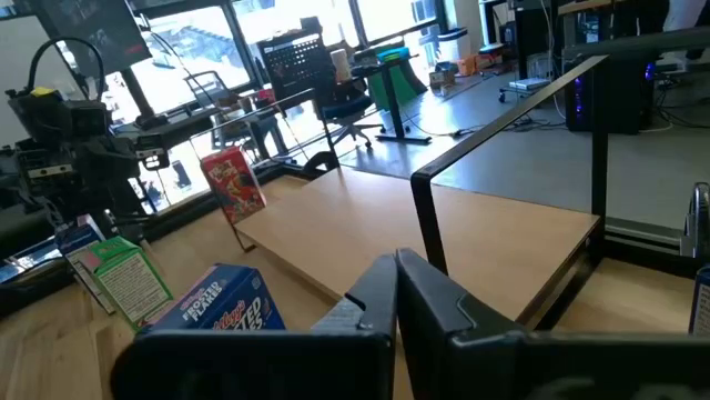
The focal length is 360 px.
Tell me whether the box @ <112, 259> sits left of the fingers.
yes

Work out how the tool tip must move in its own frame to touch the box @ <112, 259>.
left: 23.7 cm, down: 10.9 cm and forward: 18.9 cm

